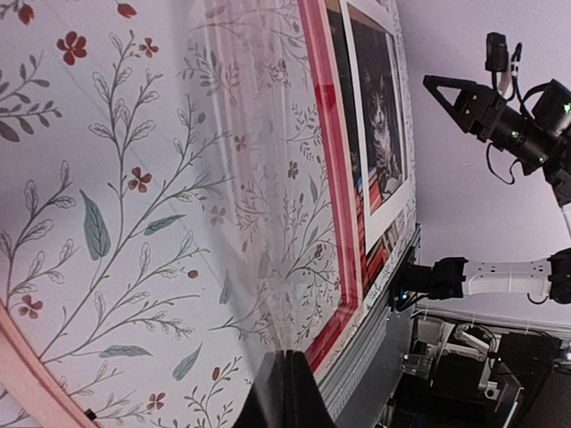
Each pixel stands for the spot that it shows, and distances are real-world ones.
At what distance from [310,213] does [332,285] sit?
0.107m

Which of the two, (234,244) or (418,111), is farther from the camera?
(418,111)

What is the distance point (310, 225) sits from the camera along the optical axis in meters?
0.298

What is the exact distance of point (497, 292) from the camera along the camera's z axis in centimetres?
70.7

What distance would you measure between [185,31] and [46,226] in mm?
138

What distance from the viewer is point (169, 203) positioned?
0.167 metres

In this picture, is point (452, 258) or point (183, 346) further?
point (452, 258)

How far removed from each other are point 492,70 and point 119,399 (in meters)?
0.501

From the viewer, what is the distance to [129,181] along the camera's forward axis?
0.145m

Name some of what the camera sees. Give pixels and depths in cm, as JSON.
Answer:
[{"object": "red rail", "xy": [326, 134], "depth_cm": 30.2}]

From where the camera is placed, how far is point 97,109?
4.95 inches

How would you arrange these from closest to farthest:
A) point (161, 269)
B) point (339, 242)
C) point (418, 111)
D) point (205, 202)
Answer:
1. point (161, 269)
2. point (205, 202)
3. point (339, 242)
4. point (418, 111)

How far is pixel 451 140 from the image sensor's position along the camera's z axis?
66.6 centimetres

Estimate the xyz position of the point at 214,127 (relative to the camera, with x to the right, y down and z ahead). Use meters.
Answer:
(-0.044, -0.053, 0.191)

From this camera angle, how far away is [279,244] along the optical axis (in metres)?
0.257

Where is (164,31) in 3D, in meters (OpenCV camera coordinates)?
(-0.070, -0.105, 0.149)

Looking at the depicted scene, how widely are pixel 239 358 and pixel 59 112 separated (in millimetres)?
211

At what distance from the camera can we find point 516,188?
60.8cm
